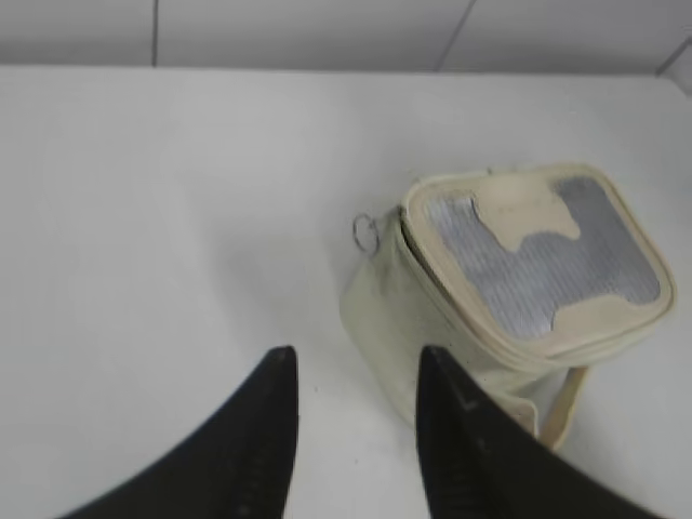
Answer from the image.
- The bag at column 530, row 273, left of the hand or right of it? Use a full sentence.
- In this image, the bag sits on the gripper's right.
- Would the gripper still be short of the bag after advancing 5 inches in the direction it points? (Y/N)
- Y
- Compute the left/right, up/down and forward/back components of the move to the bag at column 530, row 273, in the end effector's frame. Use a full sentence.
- In the tool frame, the offset from the fingertips to the bag at column 530, row 273 is 4.4 inches right, 2.4 inches down and 8.1 inches forward.
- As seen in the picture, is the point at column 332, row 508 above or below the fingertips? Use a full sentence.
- In the picture, the point at column 332, row 508 is below the fingertips.
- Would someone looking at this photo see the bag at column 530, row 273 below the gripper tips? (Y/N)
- N.
